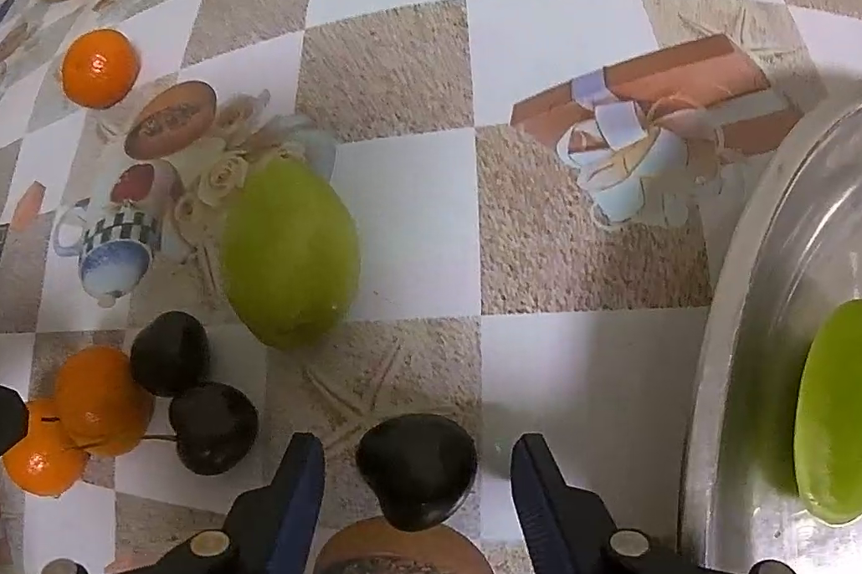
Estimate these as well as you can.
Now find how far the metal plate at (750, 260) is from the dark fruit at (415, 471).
9.0 cm

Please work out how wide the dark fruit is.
2.8 cm

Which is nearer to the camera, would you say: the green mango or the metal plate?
the metal plate

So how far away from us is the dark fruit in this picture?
11.5 cm

